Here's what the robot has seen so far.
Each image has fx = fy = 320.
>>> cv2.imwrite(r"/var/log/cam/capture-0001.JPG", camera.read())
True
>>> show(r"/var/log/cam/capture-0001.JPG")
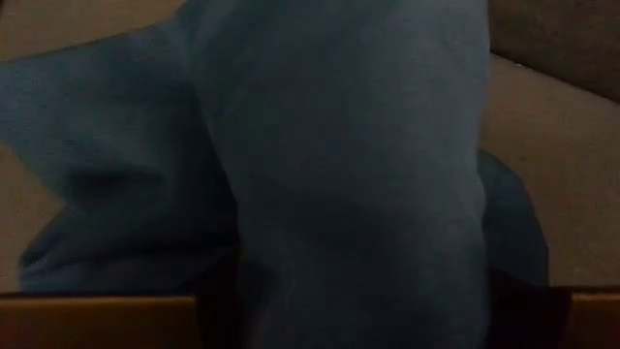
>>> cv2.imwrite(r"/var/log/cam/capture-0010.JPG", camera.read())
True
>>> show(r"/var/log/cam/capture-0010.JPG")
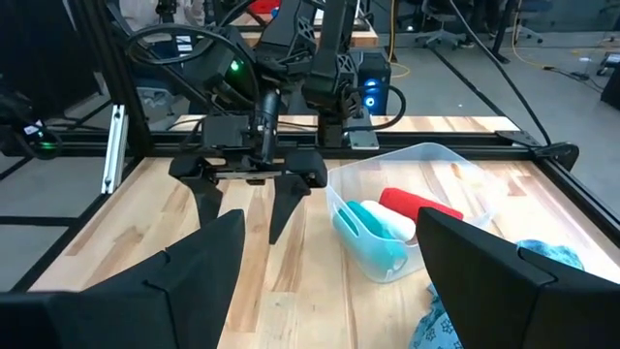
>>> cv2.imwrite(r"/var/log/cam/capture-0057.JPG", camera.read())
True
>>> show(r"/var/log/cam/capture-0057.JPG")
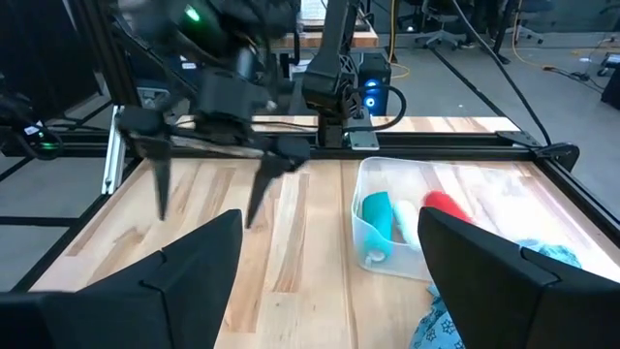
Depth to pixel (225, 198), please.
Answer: 49.5cm
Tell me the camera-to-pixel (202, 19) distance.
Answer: 26.9cm
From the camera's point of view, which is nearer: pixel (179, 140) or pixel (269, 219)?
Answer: Pixel (179, 140)
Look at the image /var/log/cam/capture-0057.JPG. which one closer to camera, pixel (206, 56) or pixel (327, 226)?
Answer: Pixel (206, 56)
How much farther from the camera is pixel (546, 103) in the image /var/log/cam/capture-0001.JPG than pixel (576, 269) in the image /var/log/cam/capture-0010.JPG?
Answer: 7.2cm
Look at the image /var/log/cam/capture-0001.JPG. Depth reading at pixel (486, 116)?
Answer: 13.7cm
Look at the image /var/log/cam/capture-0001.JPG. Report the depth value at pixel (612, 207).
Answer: 13.5cm
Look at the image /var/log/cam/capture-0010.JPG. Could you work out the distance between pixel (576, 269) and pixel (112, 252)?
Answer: 47.0cm
